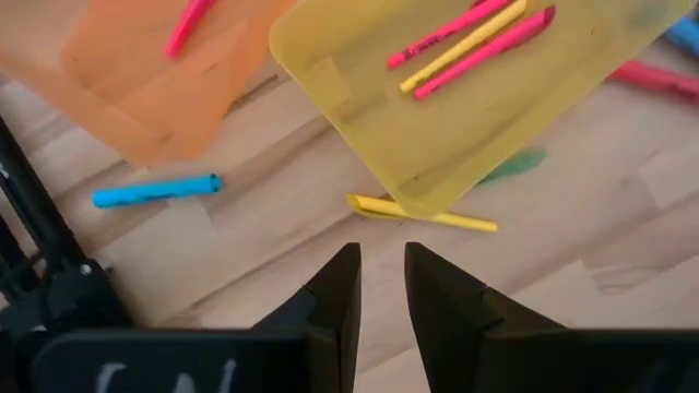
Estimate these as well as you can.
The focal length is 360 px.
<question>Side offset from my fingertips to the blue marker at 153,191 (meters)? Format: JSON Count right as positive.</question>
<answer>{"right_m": -0.196}</answer>
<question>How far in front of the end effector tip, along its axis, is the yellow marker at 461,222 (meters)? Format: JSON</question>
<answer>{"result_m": 0.196}</answer>
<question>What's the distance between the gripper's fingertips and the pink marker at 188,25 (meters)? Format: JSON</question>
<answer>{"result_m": 0.321}</answer>
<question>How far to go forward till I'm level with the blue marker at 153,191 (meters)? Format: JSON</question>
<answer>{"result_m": 0.212}</answer>
